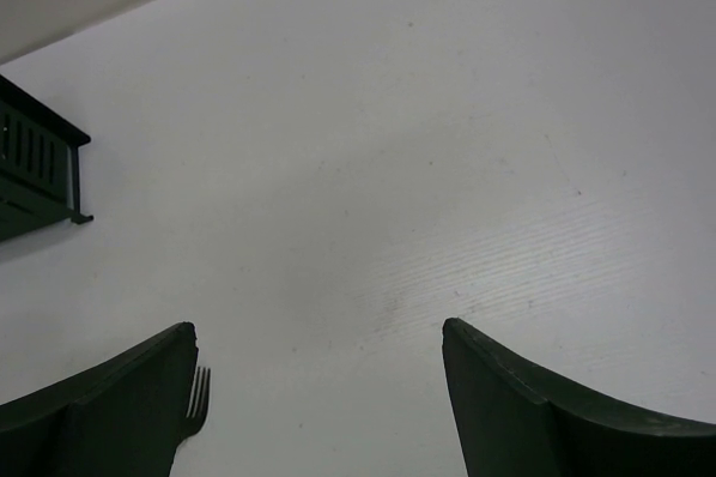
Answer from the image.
The black container @ 14,181 is at a depth of 42 centimetres.
The side offset from the fingertips to the black container @ 14,181 works out to 28 centimetres left.
